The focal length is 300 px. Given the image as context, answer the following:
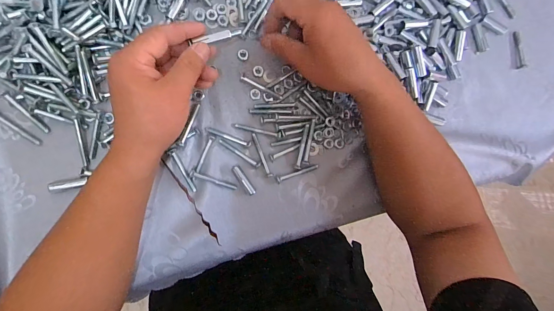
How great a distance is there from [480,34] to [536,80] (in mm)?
116

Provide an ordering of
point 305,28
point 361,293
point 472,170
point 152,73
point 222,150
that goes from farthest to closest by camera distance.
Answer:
point 361,293 > point 472,170 > point 222,150 > point 305,28 > point 152,73

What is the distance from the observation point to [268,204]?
0.373m

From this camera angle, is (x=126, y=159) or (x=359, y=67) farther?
(x=359, y=67)

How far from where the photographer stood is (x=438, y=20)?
1.301 ft

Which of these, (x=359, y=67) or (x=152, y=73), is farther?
(x=359, y=67)

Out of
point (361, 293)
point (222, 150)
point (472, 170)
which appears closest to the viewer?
point (222, 150)

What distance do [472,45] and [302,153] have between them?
0.296 meters

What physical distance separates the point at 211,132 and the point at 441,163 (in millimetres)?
261

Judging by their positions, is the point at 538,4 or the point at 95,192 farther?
the point at 538,4

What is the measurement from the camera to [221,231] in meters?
0.359

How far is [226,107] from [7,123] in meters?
0.231

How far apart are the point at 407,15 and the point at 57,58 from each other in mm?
419

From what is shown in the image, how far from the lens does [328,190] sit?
0.382m

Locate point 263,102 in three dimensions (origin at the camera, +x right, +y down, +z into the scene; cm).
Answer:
(-1.7, -6.6, 37.1)

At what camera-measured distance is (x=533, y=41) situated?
0.436m

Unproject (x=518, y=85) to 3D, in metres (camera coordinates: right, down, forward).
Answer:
(0.350, -0.101, 0.437)

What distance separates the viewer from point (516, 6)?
0.435 meters

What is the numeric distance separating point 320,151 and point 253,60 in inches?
5.49

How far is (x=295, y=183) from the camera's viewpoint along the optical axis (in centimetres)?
37.5

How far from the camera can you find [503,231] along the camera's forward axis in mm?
1377

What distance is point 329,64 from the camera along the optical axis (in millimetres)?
307

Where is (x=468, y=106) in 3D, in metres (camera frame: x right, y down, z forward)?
(0.268, -0.068, 0.423)
